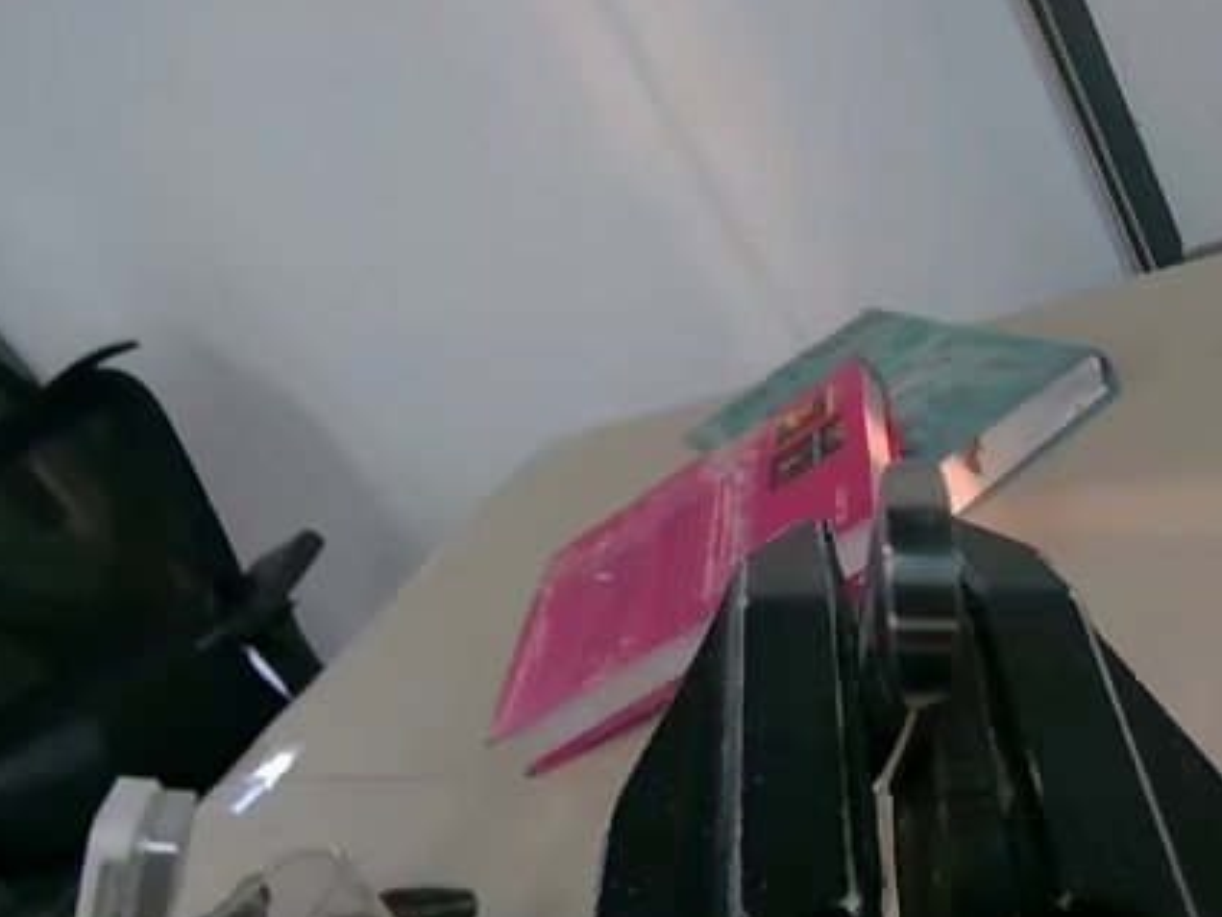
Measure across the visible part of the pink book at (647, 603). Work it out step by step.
Actual span ≈ 24.7 cm
Edges: (496, 704), (892, 440)
Span in the image = √((892 - 496)² + (704 - 440)²) = 476 px
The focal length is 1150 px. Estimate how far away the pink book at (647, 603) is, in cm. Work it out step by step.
Distance = focal length · actual span / span in the image = 1150 · 24.7 / 476 = 59.7 cm
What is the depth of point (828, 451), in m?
0.541
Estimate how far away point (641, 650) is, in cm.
53.1
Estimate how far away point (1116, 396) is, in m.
0.568
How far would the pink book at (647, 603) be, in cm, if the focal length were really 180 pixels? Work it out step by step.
Distance = focal length · actual span / span in the image = 180 · 24.7 / 476 = 9.3 cm
